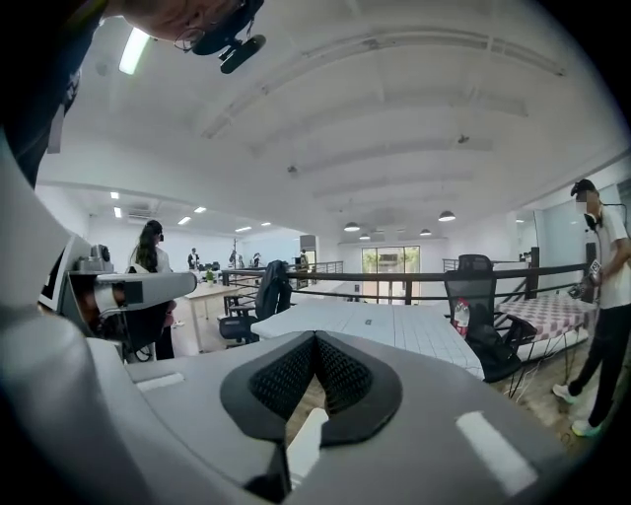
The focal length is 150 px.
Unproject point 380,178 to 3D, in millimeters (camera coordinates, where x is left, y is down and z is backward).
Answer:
(-1731, -2081, -3579)

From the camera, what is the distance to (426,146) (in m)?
2.296

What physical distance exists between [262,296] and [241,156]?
9.419ft

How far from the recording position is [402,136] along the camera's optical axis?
86.65 inches

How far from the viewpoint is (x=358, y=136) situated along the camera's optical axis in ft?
7.755

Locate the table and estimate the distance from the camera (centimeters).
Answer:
(394, 330), 72.6 centimeters

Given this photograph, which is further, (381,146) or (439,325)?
(381,146)

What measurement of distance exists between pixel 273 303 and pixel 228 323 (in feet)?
1.830

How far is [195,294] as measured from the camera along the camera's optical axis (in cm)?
150.5

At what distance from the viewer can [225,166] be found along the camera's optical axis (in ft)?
7.866

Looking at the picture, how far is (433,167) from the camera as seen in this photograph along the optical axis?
2.830 m

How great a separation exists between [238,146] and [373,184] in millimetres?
3524

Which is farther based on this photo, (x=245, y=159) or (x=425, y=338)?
(x=245, y=159)

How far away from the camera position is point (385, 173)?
11.018 ft

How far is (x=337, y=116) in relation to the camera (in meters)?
1.953

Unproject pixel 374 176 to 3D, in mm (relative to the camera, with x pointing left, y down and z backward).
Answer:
(-1540, -2092, -3525)

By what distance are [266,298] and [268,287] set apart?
118 mm

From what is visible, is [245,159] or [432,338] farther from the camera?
[245,159]
